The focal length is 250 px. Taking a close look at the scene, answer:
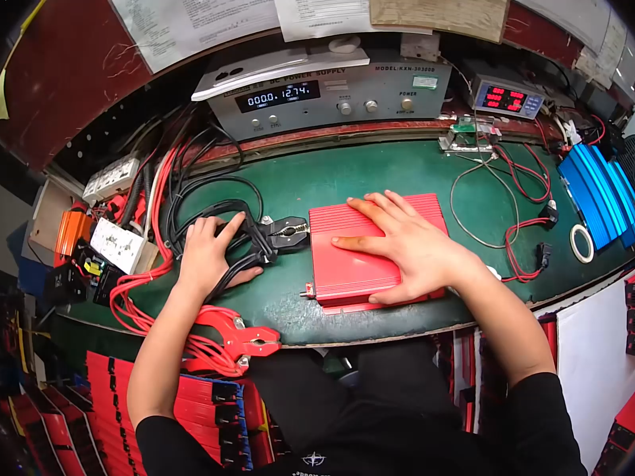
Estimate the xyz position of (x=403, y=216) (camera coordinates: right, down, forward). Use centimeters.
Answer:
(11.7, -2.9, 31.9)

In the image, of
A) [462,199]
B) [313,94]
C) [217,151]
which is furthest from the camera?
[217,151]

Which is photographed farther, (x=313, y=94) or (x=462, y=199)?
(x=462, y=199)

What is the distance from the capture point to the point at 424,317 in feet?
1.139

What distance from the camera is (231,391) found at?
0.557 metres

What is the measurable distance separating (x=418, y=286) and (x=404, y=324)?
0.353ft

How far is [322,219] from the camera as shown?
1.186 ft

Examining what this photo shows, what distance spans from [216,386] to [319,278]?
454 mm

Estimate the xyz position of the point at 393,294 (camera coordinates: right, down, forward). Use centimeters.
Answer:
(9.4, 7.0, 28.9)

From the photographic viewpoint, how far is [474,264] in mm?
255

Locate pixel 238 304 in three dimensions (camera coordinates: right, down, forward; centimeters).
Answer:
(-13.8, 11.5, 40.0)

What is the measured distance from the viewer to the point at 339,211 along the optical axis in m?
0.360

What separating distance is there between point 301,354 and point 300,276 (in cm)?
24.6

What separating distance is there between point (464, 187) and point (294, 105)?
0.358 metres

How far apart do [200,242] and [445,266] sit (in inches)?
14.52

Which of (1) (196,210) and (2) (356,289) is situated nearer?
(2) (356,289)

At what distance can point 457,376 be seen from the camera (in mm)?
645

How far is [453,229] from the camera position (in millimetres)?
391

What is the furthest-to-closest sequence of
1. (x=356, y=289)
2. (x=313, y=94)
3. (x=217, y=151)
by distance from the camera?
1. (x=217, y=151)
2. (x=313, y=94)
3. (x=356, y=289)

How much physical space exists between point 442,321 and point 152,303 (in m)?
0.572

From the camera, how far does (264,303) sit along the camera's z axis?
39.4cm

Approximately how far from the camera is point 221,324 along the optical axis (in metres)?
0.359
